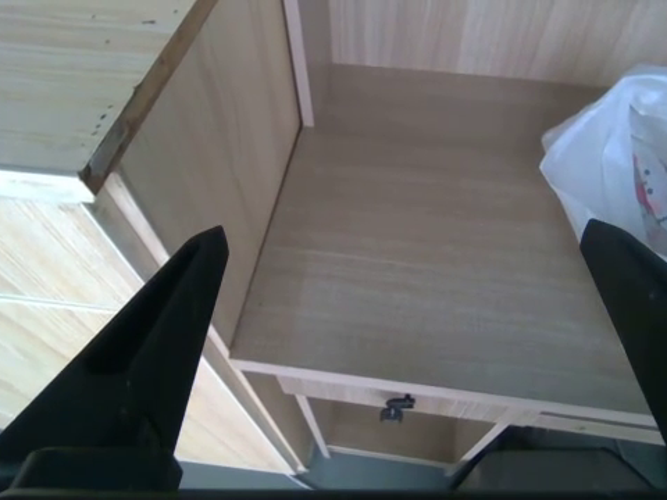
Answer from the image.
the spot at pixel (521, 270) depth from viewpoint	47 cm
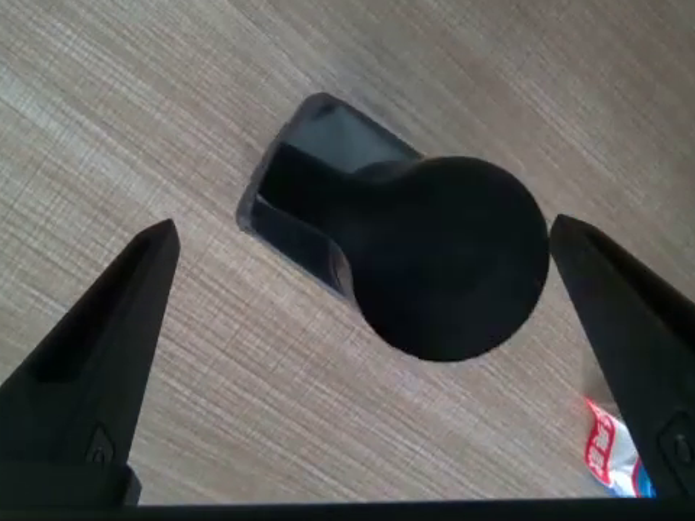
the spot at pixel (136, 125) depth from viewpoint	18 cm
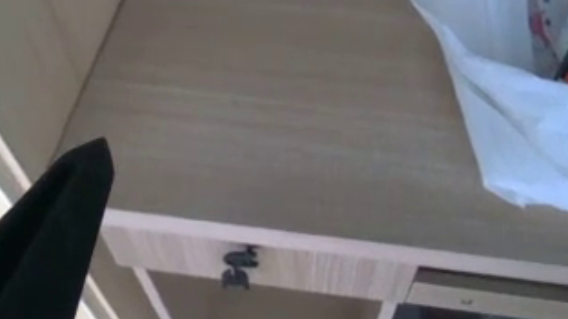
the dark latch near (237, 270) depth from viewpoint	52 cm
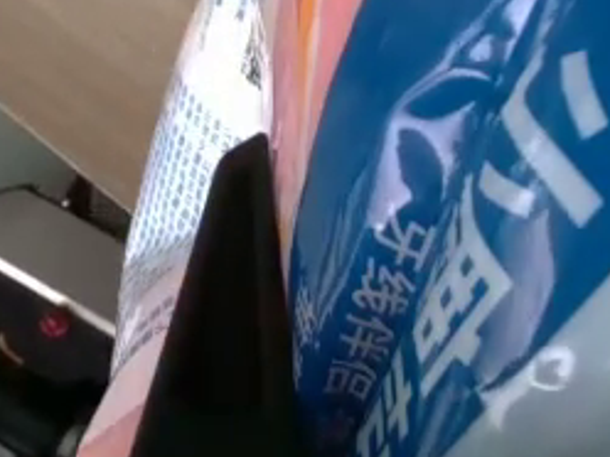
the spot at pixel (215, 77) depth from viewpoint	14 cm
